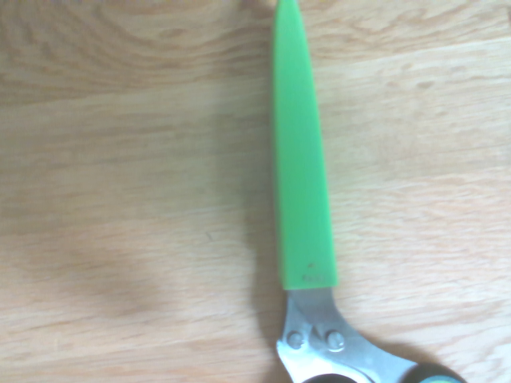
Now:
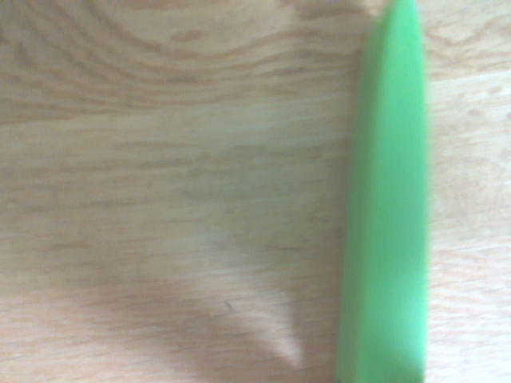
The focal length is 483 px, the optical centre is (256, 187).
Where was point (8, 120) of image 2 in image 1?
[38, 99]
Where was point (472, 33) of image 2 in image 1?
[387, 24]
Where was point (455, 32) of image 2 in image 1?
[374, 23]
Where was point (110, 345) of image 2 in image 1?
[118, 268]
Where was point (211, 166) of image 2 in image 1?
[192, 130]
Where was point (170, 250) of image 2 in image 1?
[162, 195]
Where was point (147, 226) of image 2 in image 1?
[144, 177]
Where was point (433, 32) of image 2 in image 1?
[357, 24]
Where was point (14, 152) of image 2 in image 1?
[43, 124]
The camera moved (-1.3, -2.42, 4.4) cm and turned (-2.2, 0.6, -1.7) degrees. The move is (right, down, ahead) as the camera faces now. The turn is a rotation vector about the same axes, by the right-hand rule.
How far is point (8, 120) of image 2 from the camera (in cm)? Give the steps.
In image 1: (38, 99)
Lens distortion: small
Corrected for the turn = (38, 99) rotated by (2.2, -0.6, 1.7) degrees = (33, 73)
Disparity in y = 73 - 120 = -47 px
Pixels from centre = 73 - 187 = -114 px
Depth = (focal length * move down - pixels from centre * move ahead) / disparity = (483 * (-2.42) - (-114) * 4.4) / (-47) = (-1168.86 - (-501.6)) / (-47) = -667.26 / (-47) = 14.2 cm
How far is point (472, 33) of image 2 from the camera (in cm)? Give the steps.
In image 1: (387, 24)
Lens distortion: small
Corrected for the turn = (387, 24) rotated by (2.2, -0.6, 1.7) degrees = (388, 8)
Disparity in x = 388 - 472 = -84 px
Pixels from centre = 388 - 256 = 132 px
Depth = (focal length * move right - pixels from centre * move ahead) / disparity = (483 * (-1.3) - 132 * 4.4) / (-84) = (-627.9 - 580.8) / (-84) = -1208.7 / (-84) = 14.4 cm
